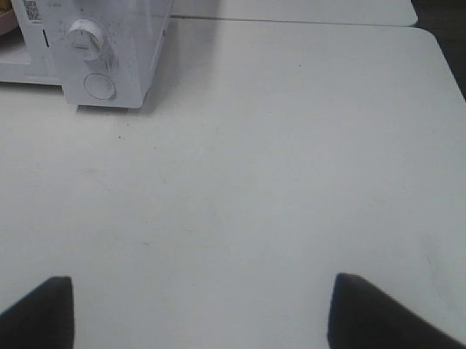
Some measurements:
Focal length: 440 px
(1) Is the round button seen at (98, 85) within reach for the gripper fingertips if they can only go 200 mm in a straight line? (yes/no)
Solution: no
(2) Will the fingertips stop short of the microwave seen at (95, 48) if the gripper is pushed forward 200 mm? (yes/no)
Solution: yes
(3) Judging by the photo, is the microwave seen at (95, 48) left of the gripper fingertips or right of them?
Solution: left
